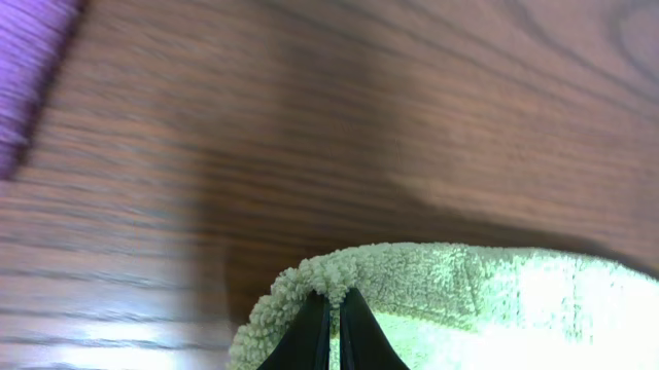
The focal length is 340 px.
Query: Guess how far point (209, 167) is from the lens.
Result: 5.0 inches
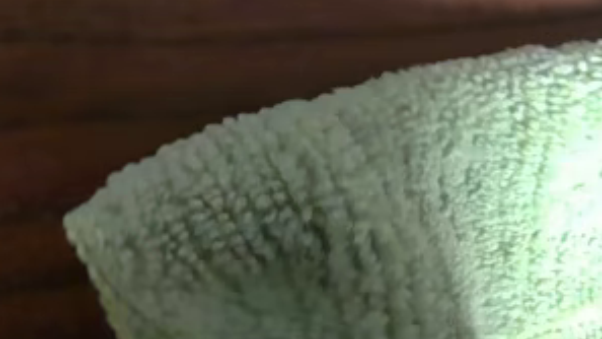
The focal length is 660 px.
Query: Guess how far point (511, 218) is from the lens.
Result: 4.1 inches
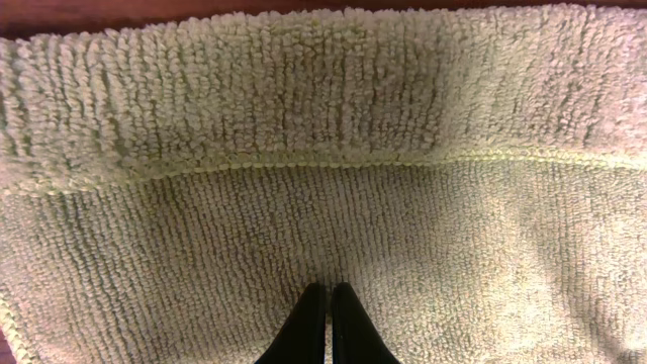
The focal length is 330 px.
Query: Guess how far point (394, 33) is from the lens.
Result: 3.0 inches
